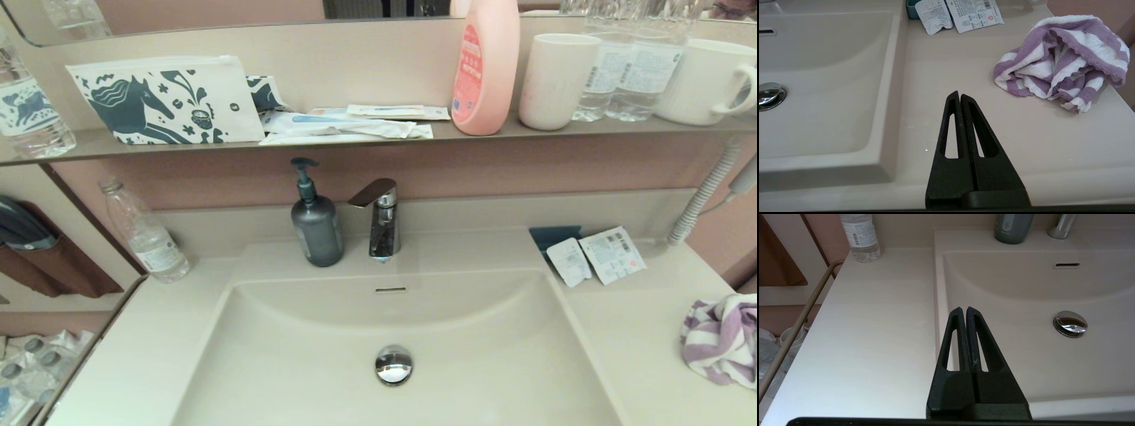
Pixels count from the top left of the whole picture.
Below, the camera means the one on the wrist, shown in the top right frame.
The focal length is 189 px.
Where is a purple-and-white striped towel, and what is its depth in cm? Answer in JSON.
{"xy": [1064, 60], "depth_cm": 29.2}
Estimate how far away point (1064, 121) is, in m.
0.291
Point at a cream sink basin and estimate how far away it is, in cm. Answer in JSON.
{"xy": [818, 97], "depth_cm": 39.2}
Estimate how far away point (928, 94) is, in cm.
33.0
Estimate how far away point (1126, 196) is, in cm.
23.1
